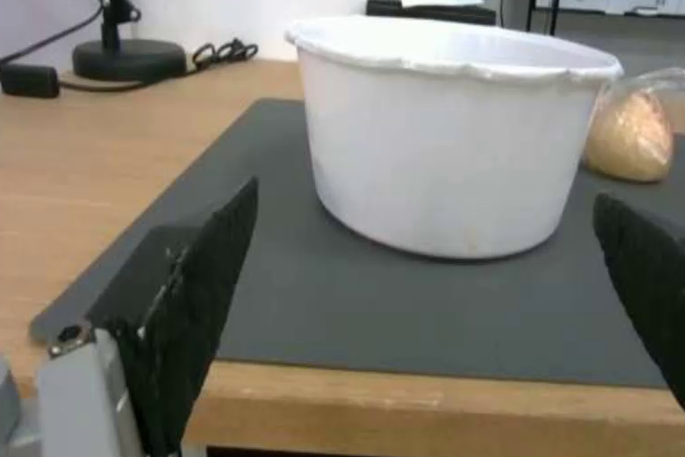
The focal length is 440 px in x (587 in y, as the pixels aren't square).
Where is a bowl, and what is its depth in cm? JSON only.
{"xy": [454, 133], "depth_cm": 23.8}
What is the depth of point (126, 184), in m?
0.34
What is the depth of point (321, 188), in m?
0.30
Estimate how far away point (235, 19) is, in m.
0.79
